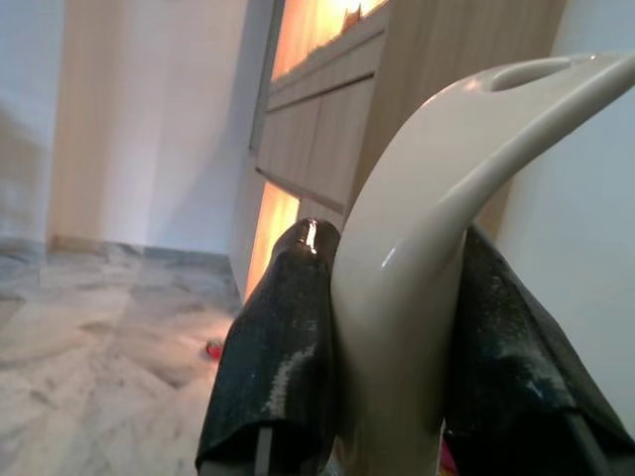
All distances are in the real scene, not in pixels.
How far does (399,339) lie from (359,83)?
0.953 m

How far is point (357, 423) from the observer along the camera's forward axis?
0.067 meters

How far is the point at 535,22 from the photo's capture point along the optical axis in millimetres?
903

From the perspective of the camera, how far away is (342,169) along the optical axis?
0.967 m

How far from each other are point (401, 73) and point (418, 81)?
0.042 m

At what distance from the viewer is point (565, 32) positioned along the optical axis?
91.3 cm

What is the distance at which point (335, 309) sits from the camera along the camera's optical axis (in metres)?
0.064

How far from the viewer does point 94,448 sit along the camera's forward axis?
103.3 centimetres

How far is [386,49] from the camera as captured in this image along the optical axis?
2.767ft

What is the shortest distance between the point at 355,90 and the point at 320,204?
0.300 meters

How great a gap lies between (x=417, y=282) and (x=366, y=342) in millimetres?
12

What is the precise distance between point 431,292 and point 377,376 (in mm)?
16

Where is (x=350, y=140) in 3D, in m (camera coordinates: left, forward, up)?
(-0.077, 0.939, 0.217)

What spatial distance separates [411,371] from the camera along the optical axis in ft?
0.202

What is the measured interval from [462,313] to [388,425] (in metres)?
0.022

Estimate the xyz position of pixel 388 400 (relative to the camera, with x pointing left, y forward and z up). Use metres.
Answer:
(-0.011, 0.063, -0.027)

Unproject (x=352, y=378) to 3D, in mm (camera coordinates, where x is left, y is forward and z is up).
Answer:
(-6, 63, -23)

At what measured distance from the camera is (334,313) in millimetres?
64
